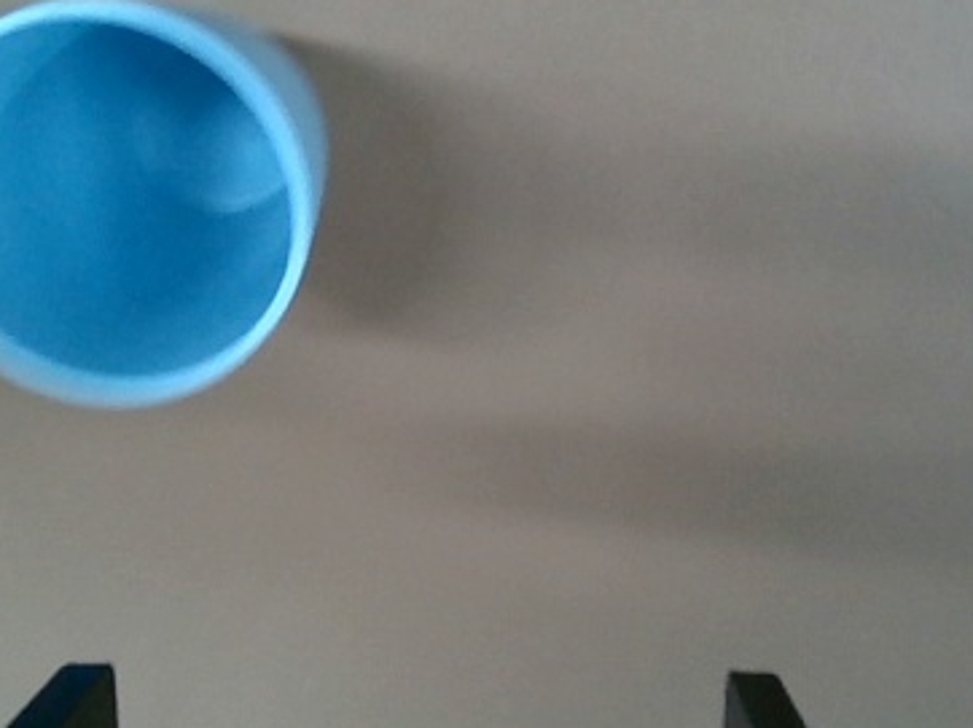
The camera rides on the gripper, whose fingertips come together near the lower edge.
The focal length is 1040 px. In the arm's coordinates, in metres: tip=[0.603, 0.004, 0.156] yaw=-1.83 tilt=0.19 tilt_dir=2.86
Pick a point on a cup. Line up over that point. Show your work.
Cup: at (106, 200)
Where the gripper would land: (459, 349)
Error right in the image ≈ -0.092 m
Error up in the image ≈ 0.053 m
Image right, in the arm's axes = (cos(yaw), sin(yaw)) = (cos(-1.83), sin(-1.83)) = (-0.256, -0.967)
Image up, in the arm's axes = (-sin(yaw), cos(yaw)) = (0.967, -0.256)
Move = error right × image right + error up × image up = -0.092 × (-0.256, -0.967) + 0.053 × (0.967, -0.256) = (0.075, 0.075) m
Target = tip + move = (0.603, 0.004) + (0.075, 0.075) = (0.678, 0.079) m
Distance to move = √(0.075² + 0.075²) = 0.106 m
Lined up before moving (within 0.02 m)? 0.106 ≥ 0.02, so no
